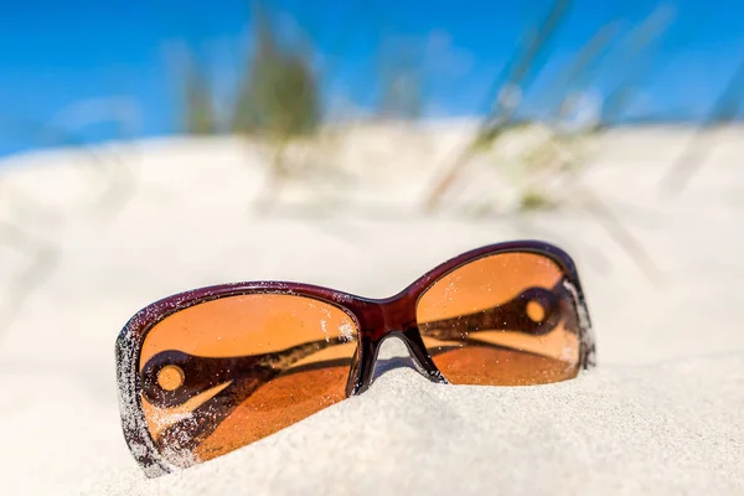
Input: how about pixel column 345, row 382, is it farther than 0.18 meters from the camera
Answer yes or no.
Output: Yes.
